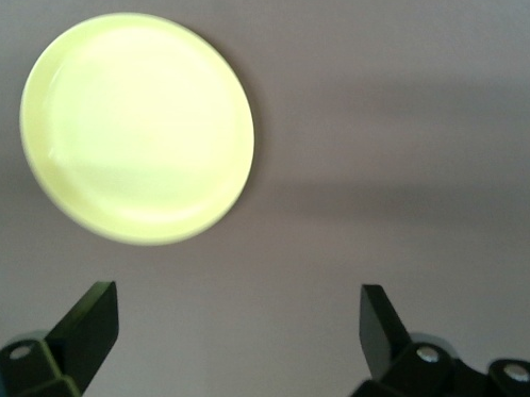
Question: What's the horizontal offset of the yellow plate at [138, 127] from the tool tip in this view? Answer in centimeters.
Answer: My estimate is 9.5 centimeters to the left.

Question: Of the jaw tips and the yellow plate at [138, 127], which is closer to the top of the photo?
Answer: The yellow plate at [138, 127] is closer to the top edge than the jaw tips.

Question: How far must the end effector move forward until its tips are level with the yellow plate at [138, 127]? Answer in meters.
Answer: Roughly 0.179 meters ahead of the tips.

